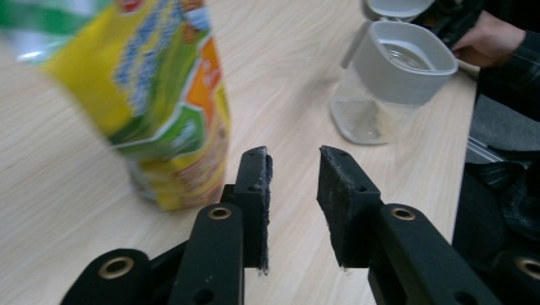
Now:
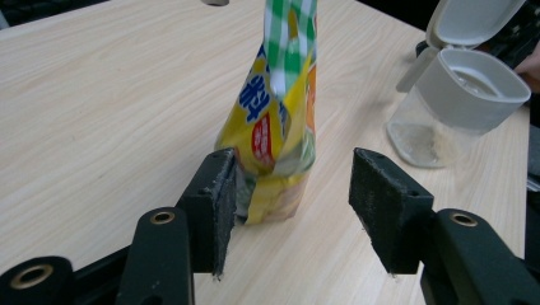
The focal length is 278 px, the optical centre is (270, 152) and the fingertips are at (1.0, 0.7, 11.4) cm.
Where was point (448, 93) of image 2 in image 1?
[379, 68]
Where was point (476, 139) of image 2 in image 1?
[413, 113]
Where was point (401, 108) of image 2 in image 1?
[343, 85]
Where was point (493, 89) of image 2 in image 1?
[427, 62]
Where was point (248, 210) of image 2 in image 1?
[156, 194]
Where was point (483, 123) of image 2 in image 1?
[415, 98]
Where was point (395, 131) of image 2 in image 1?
[338, 109]
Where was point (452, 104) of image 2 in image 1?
[384, 80]
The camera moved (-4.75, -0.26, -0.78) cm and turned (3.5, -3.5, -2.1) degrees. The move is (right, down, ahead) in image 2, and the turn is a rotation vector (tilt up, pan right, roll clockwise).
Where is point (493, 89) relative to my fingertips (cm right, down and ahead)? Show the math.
Same point in image 1: (427, 62)
Lens distortion: small
Without the rotation = (427, 62) rotated by (-3.5, 3.5, 2.1) degrees = (450, 84)
Disparity in x = 450 - 493 = -43 px
Pixels from centre = 450 - 270 = 180 px
Depth = (focal length * move right - pixels from centre * move ahead) / disparity = (278 * (-4.75) - 180 * (-0.78)) / (-43) = (-1320.5 - (-140.4)) / (-43) = -1180.1 / (-43) = 27.4 cm
Right of the camera ≈ 22.3 cm
Down from the camera ≈ -6.3 cm
From the fingertips = (right, down, depth) - fingertips = (22.3, -6.3, 27.4) - (1.0, 0.7, 11.4) = (21.3, -7.0, 16.0) cm
Between the fingers? no
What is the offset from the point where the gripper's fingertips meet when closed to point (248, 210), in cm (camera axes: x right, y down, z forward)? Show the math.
Same point in image 1: (156, 194)
Lens distortion: small
Without the rotation = (156, 194) rotated by (-3.5, 3.5, 2.1) degrees = (173, 207)
Disparity in x = 173 - 248 = -75 px
Pixels from centre = 173 - 270 = -97 px
Depth = (focal length * move right - pixels from centre * move ahead) / disparity = (278 * (-4.75) - (-97) * (-0.78)) / (-75) = (-1320.5 - 75.66) / (-75) = -1396.16 / (-75) = 18.6 cm
Right of the camera = (x - centre x) * depth / focal length = (248 - 270) * 18.6 / 278 = -1.5 cm
Down from the camera = (y - centre y) * depth / focal length = (210 - 152) * 18.6 / 278 = 3.9 cm
From the fingertips = (right, down, depth) - fingertips = (-1.5, 3.9, 18.6) - (1.0, 0.7, 11.4) = (-2.5, 3.2, 7.2) cm
Between the fingers? no
